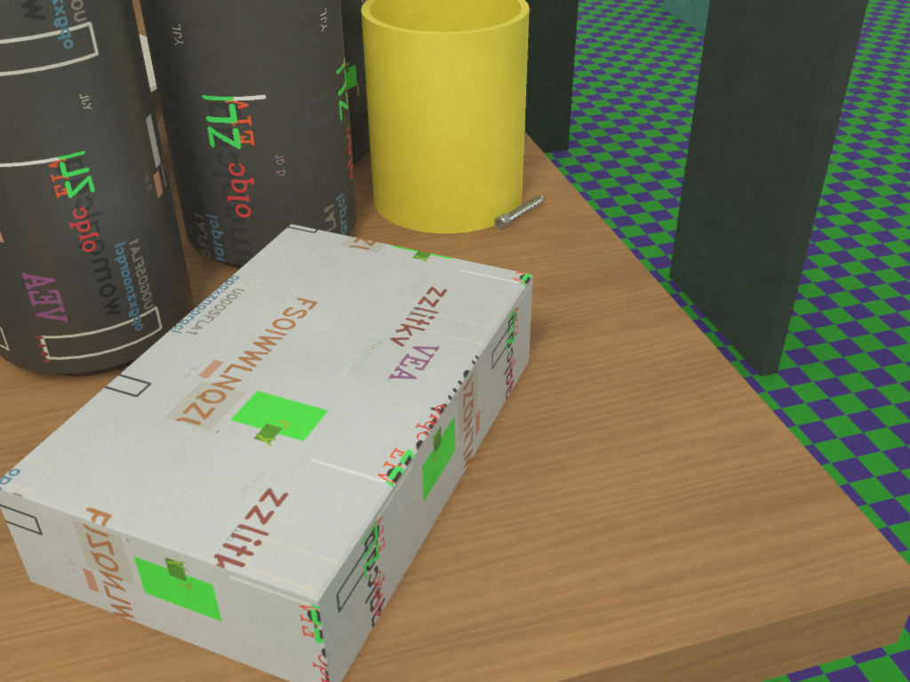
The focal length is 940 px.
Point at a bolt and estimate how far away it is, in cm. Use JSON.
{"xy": [516, 212], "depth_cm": 40.1}
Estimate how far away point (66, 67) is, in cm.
25.9
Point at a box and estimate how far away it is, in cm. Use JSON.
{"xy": [278, 450], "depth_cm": 23.5}
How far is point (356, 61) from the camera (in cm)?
41.8
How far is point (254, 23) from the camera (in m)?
0.312
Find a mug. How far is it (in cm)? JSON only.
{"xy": [446, 110], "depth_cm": 36.4}
